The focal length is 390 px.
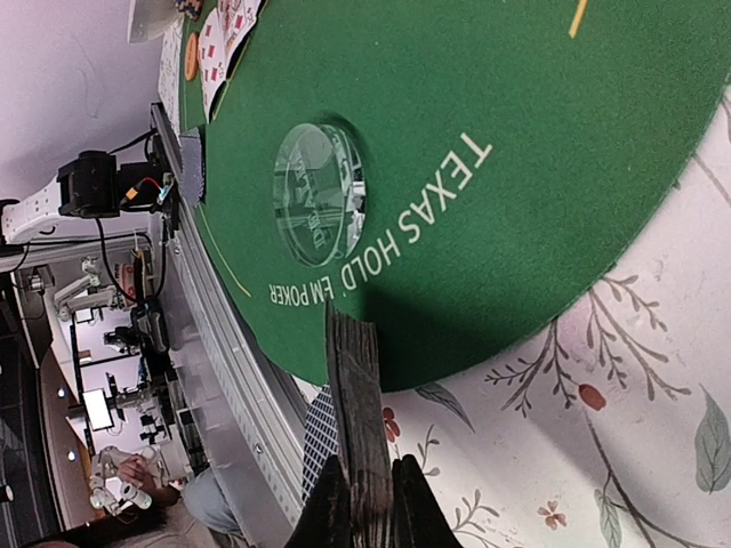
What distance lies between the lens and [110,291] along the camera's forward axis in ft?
3.947

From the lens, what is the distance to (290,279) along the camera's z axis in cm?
19.9

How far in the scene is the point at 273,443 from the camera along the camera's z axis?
11.24 inches

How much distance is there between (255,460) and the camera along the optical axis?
0.340 m

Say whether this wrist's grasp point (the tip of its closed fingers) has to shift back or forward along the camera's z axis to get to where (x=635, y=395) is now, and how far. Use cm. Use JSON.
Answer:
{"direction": "back", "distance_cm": 2.0}

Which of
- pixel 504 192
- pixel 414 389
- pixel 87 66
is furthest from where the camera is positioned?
pixel 87 66

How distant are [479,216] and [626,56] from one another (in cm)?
5.7

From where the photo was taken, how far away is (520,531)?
0.104 m

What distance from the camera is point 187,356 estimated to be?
0.554m

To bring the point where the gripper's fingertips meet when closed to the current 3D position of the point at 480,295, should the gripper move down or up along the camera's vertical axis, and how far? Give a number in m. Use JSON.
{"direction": "up", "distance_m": 0.046}

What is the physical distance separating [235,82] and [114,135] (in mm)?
541

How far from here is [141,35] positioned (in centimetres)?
33.7

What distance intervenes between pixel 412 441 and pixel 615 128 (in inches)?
5.04

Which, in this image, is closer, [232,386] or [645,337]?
[645,337]

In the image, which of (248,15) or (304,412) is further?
(304,412)

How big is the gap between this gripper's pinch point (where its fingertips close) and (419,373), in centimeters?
4.5

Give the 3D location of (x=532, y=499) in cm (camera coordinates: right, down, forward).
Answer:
(5.2, 7.1, 10.0)

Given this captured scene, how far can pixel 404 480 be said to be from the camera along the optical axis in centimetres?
7.4

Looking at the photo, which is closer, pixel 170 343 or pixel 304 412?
pixel 304 412

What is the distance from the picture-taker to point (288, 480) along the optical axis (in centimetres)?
27.4

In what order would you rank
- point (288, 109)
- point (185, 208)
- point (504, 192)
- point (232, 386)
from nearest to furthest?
1. point (504, 192)
2. point (288, 109)
3. point (232, 386)
4. point (185, 208)

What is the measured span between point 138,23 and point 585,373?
48.5 centimetres

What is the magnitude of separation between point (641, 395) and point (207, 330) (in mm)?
388

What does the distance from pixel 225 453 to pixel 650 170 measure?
547mm

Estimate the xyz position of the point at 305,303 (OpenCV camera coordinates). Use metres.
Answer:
(-0.030, 0.016, 0.190)

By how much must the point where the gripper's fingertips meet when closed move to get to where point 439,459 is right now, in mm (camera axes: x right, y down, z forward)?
(25, 18, 39)

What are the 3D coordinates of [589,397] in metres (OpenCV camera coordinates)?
(0.056, 0.032, 0.084)
